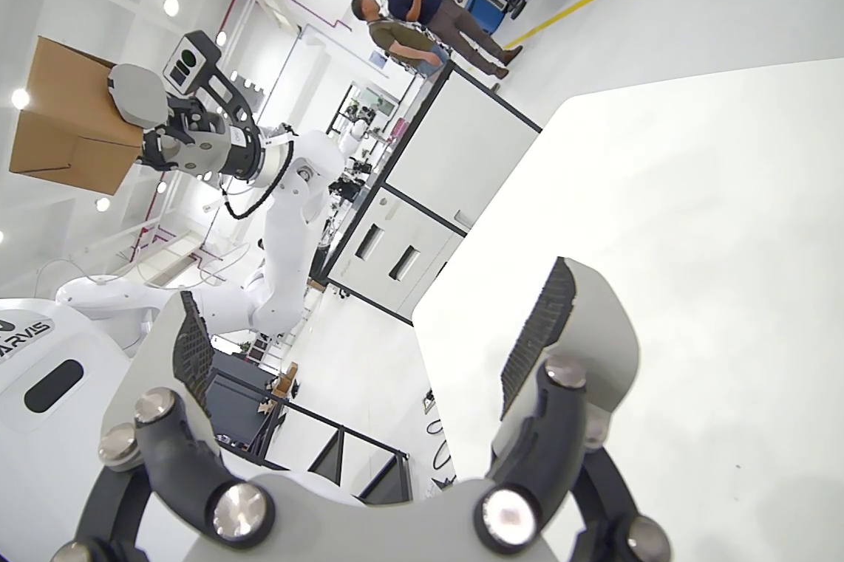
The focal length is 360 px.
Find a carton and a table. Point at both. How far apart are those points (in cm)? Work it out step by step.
Carton: pixel (68, 117), depth ~ 26.5 cm
Table: pixel (663, 207), depth ~ 39.1 cm
Offset in the image plane ~ 56.3 cm
Depth offset = 39.1 - 26.5 = 12.6 cm
Straight-line distance = sqrt(offset in the image plane**2 + depth offset**2) = sqrt(56.3**2 + 12.6**2) = 57.7 cm
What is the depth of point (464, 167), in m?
1.030
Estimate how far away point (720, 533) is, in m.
0.210
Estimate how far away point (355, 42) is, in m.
5.355
